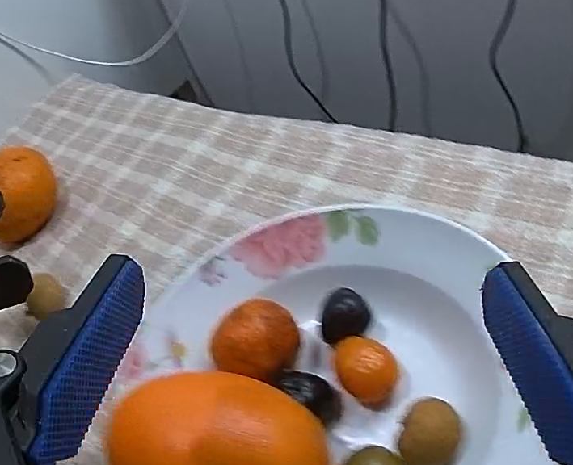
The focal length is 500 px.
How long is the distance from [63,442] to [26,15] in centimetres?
50.9

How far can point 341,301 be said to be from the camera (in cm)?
20.7

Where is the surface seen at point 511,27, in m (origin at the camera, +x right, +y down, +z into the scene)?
(0.192, -0.168, 0.365)

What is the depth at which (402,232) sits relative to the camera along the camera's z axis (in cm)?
21.6

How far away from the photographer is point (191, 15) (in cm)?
56.4

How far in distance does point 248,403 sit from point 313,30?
0.43 meters

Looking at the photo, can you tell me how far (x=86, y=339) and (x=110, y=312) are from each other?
0.01m

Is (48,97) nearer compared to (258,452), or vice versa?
(258,452)

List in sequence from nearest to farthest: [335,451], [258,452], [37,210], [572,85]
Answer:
1. [258,452]
2. [335,451]
3. [37,210]
4. [572,85]

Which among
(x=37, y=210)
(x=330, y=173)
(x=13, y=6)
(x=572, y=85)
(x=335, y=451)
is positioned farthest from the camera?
(x=13, y=6)

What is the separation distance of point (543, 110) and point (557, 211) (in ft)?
0.78

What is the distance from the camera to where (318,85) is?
1.802ft

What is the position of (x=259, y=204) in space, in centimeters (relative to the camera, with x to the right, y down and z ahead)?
(-1.6, -1.6, 29.4)

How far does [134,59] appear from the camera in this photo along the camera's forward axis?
1.904 feet

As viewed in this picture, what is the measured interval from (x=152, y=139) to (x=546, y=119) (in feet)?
1.17

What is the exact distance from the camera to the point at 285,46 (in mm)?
528

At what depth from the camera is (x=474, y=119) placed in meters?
0.47

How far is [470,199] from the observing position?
9.83 inches

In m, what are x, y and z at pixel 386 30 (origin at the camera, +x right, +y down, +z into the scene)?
(0.096, -0.191, 0.439)

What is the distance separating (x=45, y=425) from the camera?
0.07 metres

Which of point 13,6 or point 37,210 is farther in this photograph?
point 13,6

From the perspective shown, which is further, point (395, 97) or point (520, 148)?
point (395, 97)

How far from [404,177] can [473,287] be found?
99 millimetres
